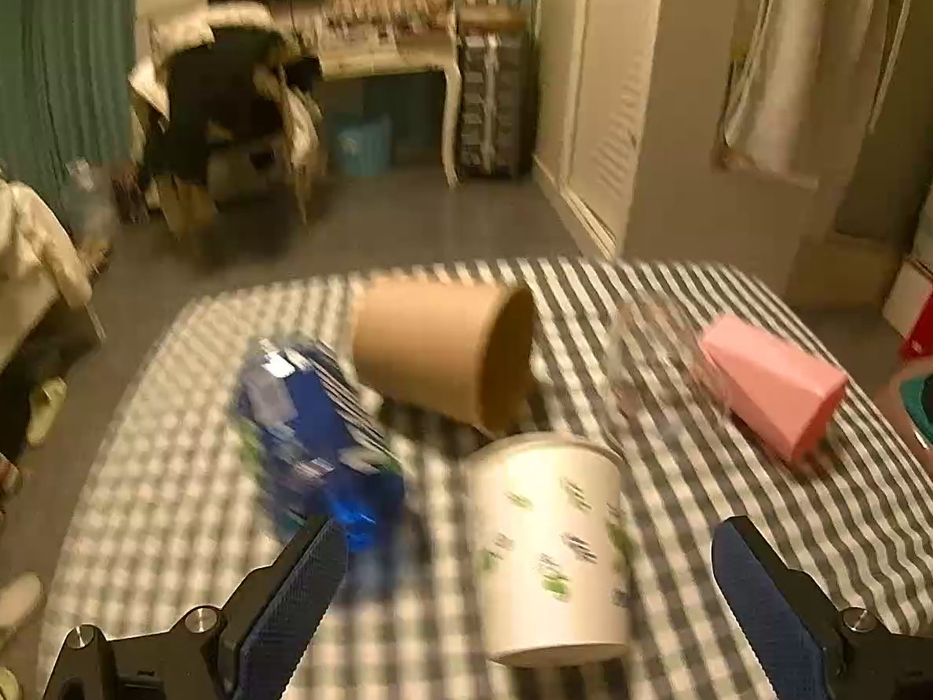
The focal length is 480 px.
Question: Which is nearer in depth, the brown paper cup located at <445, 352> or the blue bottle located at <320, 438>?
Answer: blue bottle

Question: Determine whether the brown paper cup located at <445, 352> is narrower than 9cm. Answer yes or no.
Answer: Yes.

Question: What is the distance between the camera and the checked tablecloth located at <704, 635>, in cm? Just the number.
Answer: 19.3

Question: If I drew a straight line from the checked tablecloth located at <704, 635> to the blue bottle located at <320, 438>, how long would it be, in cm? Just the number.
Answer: 19.3

